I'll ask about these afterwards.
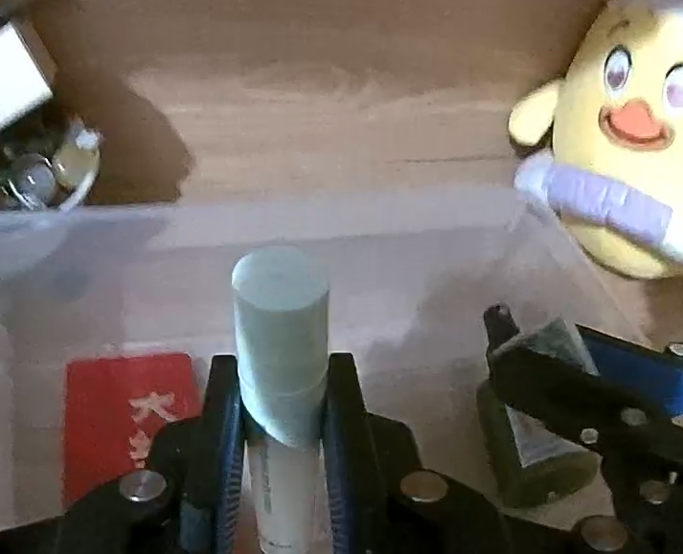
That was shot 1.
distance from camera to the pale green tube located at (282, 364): 9.7cm
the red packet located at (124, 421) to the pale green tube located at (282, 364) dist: 14.4cm
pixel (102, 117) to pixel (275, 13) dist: 11.1cm
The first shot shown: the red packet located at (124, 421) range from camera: 21.3cm
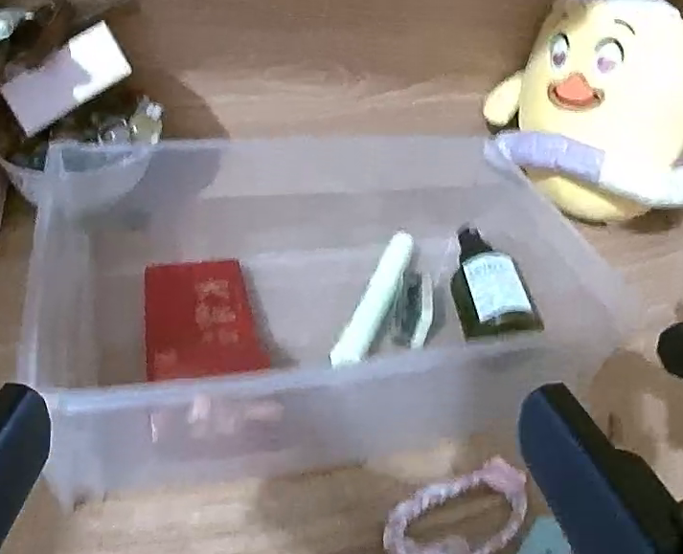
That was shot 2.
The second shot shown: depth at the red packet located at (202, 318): 29.0cm
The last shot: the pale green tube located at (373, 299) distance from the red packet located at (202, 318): 9.0cm
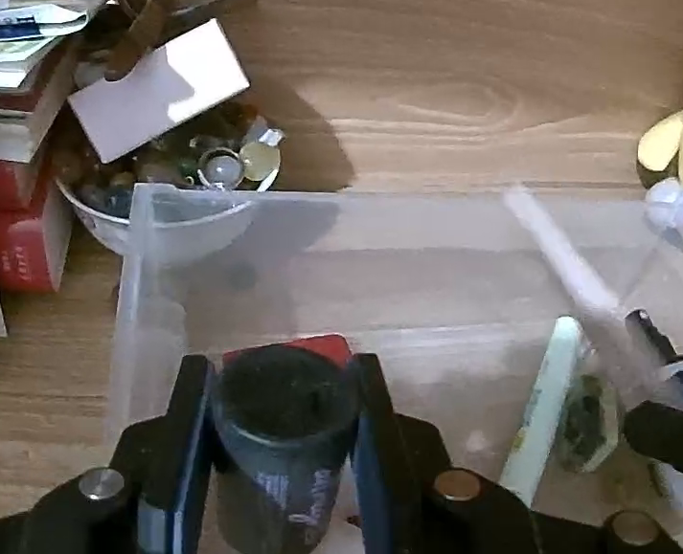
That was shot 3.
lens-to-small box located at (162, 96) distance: 22.9cm
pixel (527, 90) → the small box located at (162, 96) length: 23.5cm
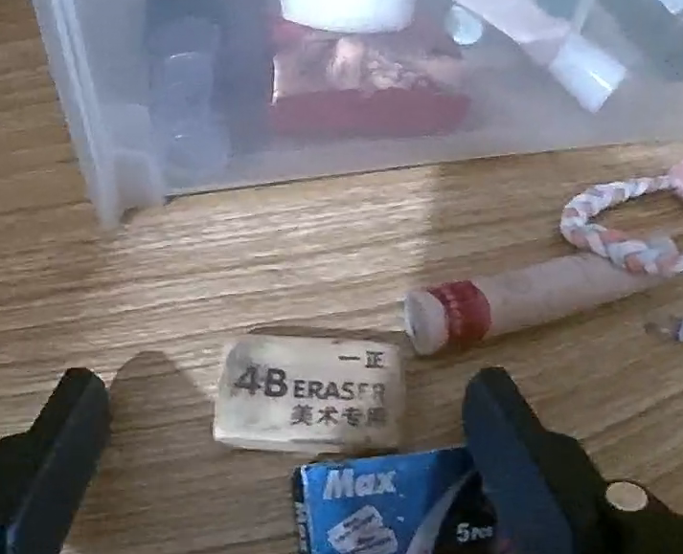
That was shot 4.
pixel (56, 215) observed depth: 14.9cm
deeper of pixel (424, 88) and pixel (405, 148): pixel (405, 148)
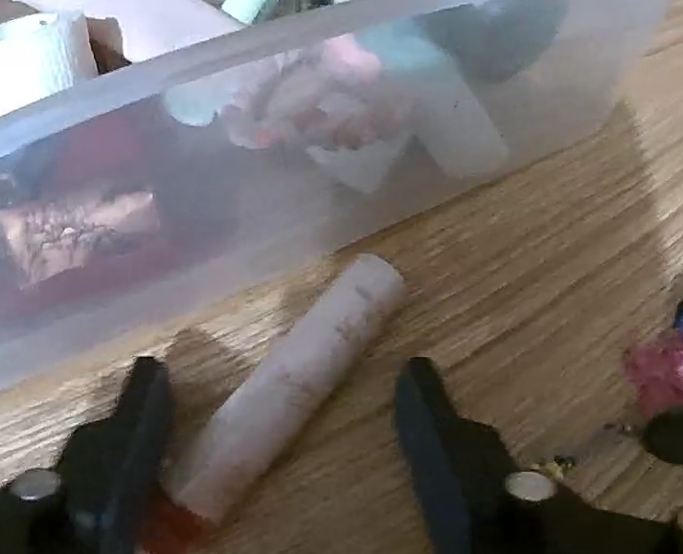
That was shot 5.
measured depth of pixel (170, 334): 13.5cm
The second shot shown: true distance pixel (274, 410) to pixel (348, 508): 6.9cm
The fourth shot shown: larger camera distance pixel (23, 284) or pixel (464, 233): pixel (464, 233)
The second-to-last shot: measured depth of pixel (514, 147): 17.7cm
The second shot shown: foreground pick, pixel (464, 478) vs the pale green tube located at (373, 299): pixel (464, 478)
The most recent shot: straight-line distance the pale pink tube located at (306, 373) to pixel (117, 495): 5.3cm
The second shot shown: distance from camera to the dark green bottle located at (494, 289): 29.9cm
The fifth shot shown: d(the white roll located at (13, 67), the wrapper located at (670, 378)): 18.3cm
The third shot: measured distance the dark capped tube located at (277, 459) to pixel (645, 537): 5.9cm
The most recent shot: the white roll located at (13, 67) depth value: 11.9cm
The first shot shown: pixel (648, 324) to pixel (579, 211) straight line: 9.4cm
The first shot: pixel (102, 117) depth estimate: 29.5cm
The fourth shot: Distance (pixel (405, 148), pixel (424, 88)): 2.4cm
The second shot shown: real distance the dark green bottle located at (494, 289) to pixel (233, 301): 13.6cm
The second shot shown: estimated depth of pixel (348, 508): 23.8cm
